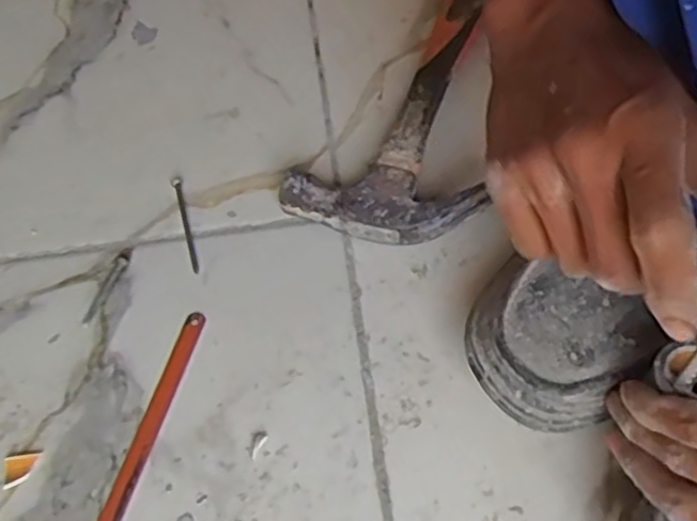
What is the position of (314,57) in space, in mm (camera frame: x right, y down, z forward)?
(-25, -148, 534)

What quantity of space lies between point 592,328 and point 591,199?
0.115 metres

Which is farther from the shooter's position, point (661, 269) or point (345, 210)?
point (345, 210)

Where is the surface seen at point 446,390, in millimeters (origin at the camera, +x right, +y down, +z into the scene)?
(53, 70, 397)

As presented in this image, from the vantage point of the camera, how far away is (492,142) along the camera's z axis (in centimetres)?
29.7

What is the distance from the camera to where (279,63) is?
0.530 metres

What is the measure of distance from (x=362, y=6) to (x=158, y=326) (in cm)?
29.2

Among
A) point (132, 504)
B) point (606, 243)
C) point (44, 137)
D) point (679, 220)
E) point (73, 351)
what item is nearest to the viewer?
point (679, 220)

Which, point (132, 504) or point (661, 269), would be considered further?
point (132, 504)

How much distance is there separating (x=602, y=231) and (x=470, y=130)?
0.769 feet

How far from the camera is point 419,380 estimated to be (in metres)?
0.401

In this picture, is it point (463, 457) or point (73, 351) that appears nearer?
point (463, 457)

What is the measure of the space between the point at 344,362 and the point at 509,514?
0.116 meters

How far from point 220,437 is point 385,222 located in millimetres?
152

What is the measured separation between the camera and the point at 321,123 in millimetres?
503

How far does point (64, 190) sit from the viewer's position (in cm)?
48.1

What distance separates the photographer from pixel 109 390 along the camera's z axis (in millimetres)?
406

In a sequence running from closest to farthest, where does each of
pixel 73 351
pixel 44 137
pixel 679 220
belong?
1. pixel 679 220
2. pixel 73 351
3. pixel 44 137

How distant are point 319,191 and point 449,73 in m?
0.129

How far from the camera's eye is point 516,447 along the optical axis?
0.378m

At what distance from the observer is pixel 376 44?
1.769 ft

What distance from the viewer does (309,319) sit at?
424 millimetres

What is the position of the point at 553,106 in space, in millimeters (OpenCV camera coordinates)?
(77, -58, 276)
